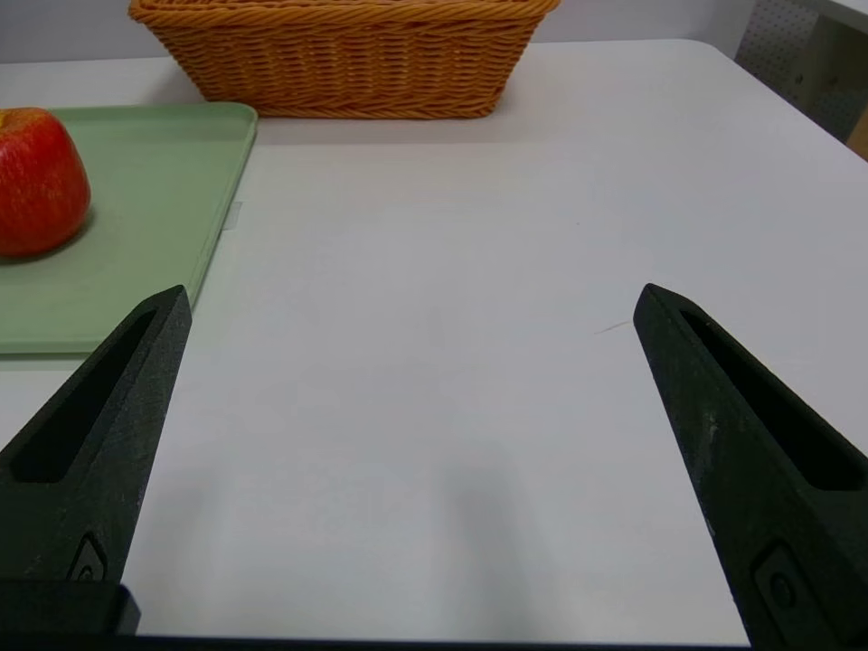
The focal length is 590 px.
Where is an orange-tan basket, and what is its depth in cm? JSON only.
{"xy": [342, 56], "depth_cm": 40.3}
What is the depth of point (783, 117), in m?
0.417
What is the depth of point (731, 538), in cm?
8.4
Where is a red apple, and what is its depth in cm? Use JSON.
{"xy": [4, 182], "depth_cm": 28.4}
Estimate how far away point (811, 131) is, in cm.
39.8
